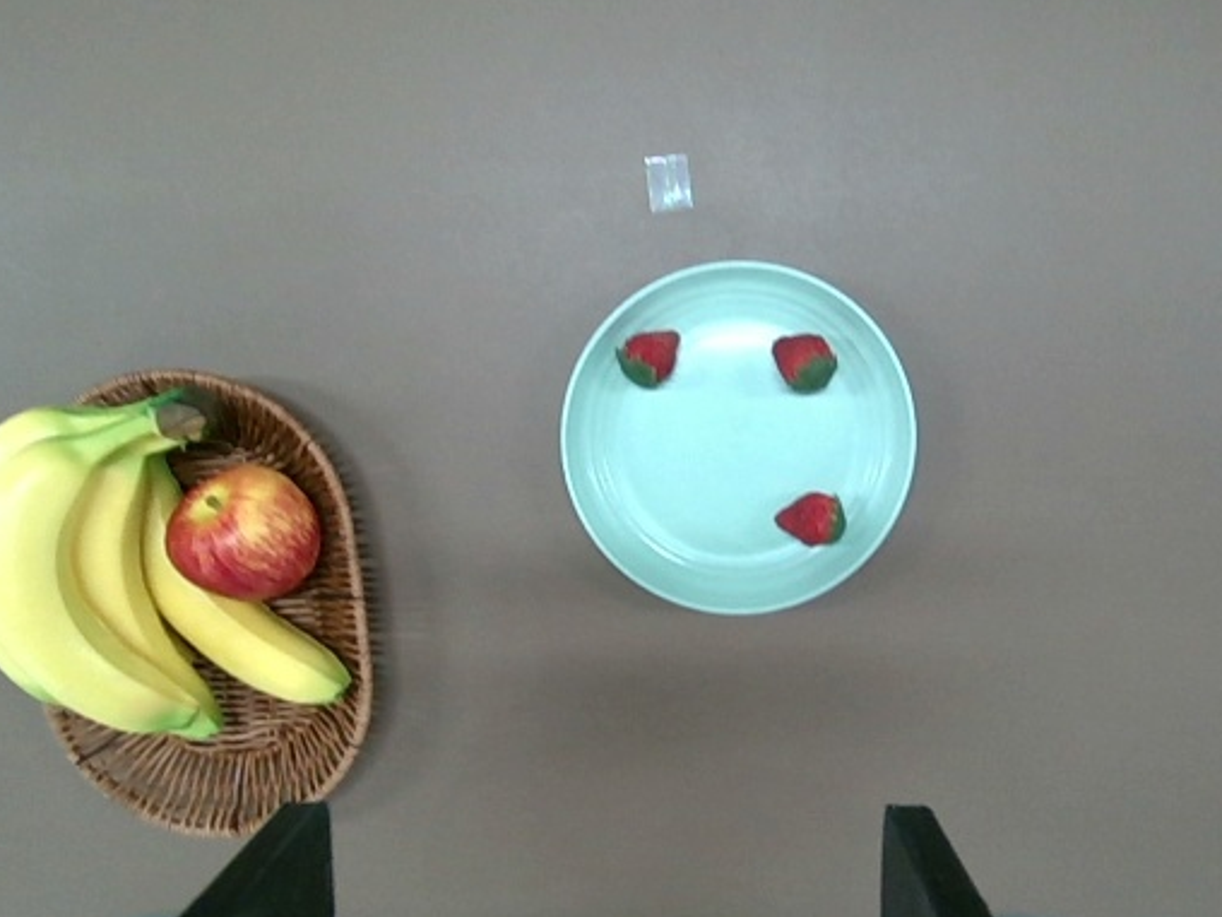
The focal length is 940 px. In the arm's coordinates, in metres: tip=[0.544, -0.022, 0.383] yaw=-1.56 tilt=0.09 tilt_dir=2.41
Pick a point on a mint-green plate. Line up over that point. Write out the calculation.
Mint-green plate: pixel (686, 468)
Where the gripper would land: (690, 478)
Error right in the picture ~ -0.002 m
Error up in the picture ~ 0.007 m
Picture right, in the arm's axes = (cos(yaw), sin(yaw)) = (cos(-1.56), sin(-1.56)) = (0.011, -1.000)
Picture up, in the arm's axes = (-sin(yaw), cos(yaw)) = (1.000, 0.011)
Move = error right * picture right + error up * picture up = -0.002 * (0.011, -1.000) + 0.007 * (1.000, 0.011) = (0.007, 0.002) m
Target = tip + move = (0.544, -0.022) + (0.007, 0.002) = (0.551, -0.020) m
Length of the move = sqrt(0.007**2 + 0.002**2) = 0.007 m
Already lined up (within 0.02 m)? 0.007 < 0.02, so yes
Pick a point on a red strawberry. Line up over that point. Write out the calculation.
Red strawberry: pixel (814, 516)
Where the gripper would land: (690, 478)
Error right in the picture ~ 0.070 m
Error up in the picture ~ -0.018 m
Picture right, in the arm's axes = (cos(yaw), sin(yaw)) = (cos(-1.56), sin(-1.56)) = (0.011, -1.000)
Picture up, in the arm's axes = (-sin(yaw), cos(yaw)) = (1.000, 0.011)
Move = error right * picture right + error up * picture up = 0.070 * (0.011, -1.000) + (-0.018) * (1.000, 0.011) = (-0.017, -0.070) m
Target = tip + move = (0.544, -0.022) + (-0.017, -0.070) = (0.527, -0.092) m
Length of the move = sqrt((-0.017)**2 + (-0.070)**2) = 0.072 m
Already lined up (within 0.02 m)? 0.072 >= 0.02, so no
